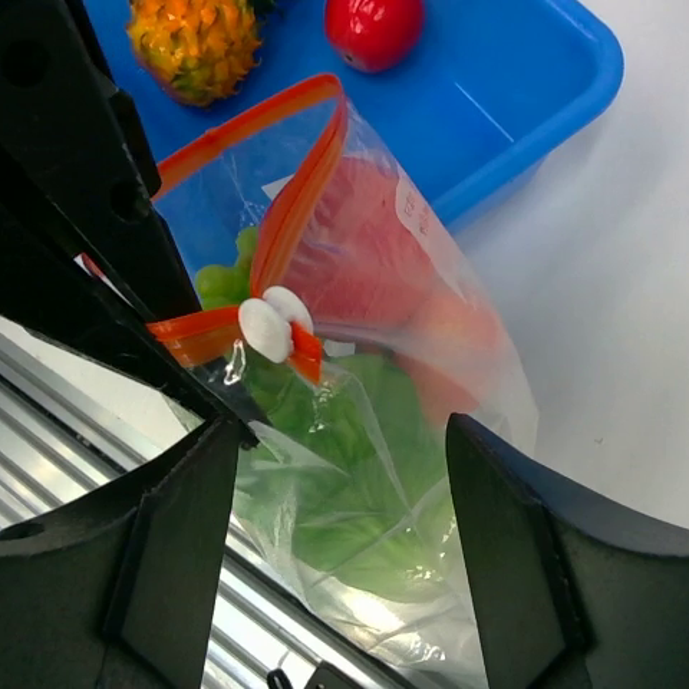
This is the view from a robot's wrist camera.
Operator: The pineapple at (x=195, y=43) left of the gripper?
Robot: Yep
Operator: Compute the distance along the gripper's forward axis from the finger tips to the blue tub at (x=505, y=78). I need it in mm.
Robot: Still 354 mm.
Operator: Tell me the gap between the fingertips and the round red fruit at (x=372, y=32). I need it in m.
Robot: Around 0.402 m to the round red fruit at (x=372, y=32).
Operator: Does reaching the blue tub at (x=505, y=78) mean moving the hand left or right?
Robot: Right for the blue tub at (x=505, y=78).
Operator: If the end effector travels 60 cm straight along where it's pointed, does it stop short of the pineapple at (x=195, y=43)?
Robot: Nope
